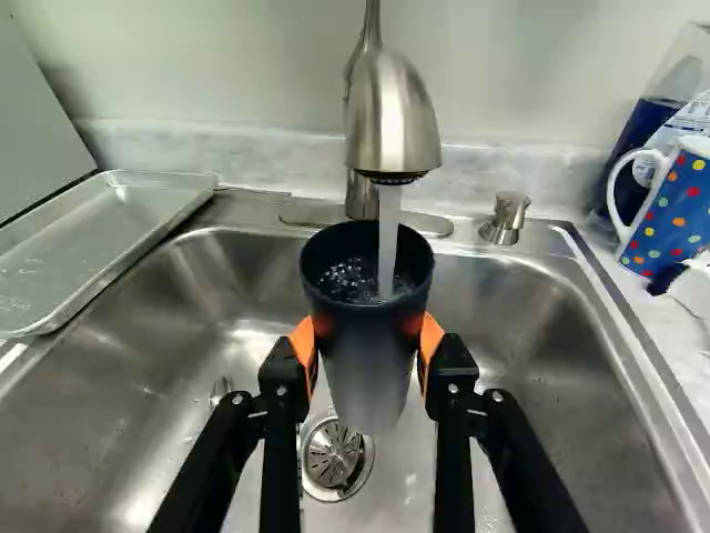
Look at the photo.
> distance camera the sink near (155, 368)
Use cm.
I'd say 36.0 centimeters.
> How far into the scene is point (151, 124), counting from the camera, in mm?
The depth is 438 millimeters.
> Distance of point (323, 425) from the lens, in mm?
403 millimeters, roughly.
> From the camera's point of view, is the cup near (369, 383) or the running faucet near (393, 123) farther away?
The cup is farther.
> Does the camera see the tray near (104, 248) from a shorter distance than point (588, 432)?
no
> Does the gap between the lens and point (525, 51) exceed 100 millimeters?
yes
